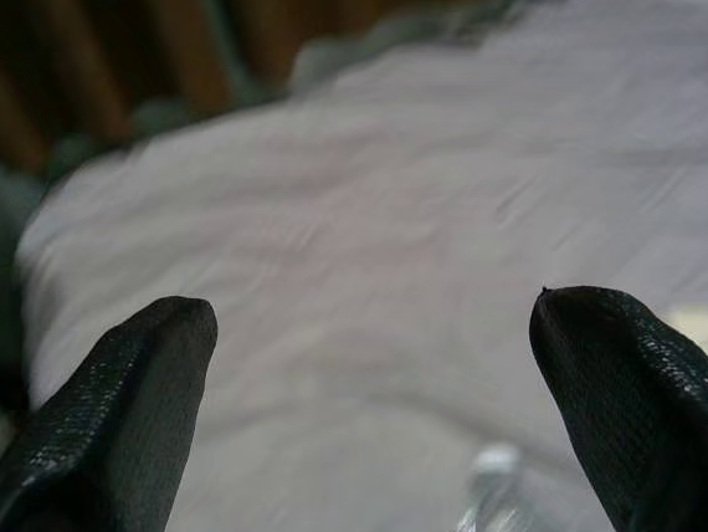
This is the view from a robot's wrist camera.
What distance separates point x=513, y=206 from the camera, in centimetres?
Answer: Point x=513, y=206 is at a depth of 60.6 centimeters.
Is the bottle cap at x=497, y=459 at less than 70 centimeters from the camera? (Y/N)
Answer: Y
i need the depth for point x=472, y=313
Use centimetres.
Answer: Seen from the camera, point x=472, y=313 lies at a depth of 47.6 centimeters.
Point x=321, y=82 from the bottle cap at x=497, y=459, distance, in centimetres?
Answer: A straight line from point x=321, y=82 to the bottle cap at x=497, y=459 would be 79.7 centimeters long.
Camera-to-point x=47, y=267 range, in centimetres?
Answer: The z-distance from the camera to point x=47, y=267 is 65.2 centimeters.
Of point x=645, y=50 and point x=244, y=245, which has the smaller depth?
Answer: Of the two, point x=645, y=50 and point x=244, y=245, the one nearest the camera is point x=244, y=245.
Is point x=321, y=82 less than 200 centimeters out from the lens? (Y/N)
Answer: Y
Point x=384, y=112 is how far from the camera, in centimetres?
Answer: The estimated depth of point x=384, y=112 from the camera is 84.3 centimeters.
